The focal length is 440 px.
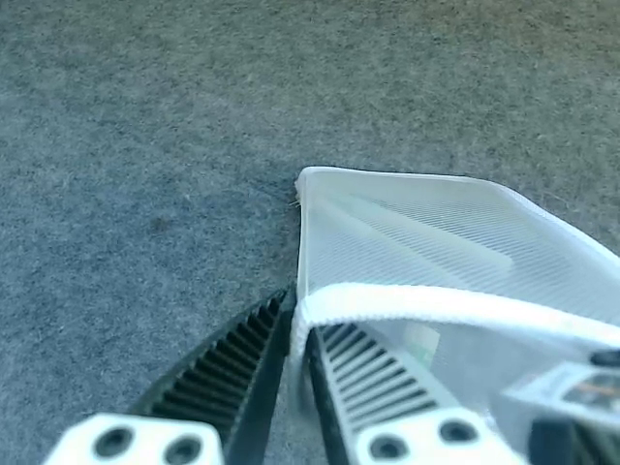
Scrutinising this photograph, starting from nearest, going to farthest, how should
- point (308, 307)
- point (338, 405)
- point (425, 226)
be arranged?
1. point (338, 405)
2. point (308, 307)
3. point (425, 226)

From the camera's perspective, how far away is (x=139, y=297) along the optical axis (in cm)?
27.0

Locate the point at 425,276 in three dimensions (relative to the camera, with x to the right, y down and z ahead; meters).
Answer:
(0.063, 0.023, 0.239)

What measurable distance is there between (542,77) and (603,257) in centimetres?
15.2

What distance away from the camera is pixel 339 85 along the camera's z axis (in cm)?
33.0

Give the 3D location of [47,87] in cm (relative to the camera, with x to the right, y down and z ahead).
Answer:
(-20.1, -11.2, 33.8)

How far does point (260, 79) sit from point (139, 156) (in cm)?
10.7

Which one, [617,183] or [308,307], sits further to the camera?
[617,183]

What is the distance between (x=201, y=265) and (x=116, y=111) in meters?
0.143

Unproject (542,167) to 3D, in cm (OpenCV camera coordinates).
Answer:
(15.8, -4.5, 29.7)

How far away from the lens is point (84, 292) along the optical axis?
0.897 feet

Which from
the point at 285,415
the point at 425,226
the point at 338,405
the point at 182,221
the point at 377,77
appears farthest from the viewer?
the point at 377,77

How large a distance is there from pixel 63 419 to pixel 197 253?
0.118 meters

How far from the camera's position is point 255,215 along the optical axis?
0.290 metres

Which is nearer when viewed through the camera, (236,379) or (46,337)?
(236,379)

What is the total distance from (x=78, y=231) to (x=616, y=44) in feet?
1.375

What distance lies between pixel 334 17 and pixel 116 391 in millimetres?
314

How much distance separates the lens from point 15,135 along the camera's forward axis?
1.054 ft

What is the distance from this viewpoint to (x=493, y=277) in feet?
0.786

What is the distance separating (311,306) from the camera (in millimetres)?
119

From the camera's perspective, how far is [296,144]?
0.311 metres

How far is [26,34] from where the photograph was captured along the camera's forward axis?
1.184 feet

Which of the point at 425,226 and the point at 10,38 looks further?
the point at 10,38
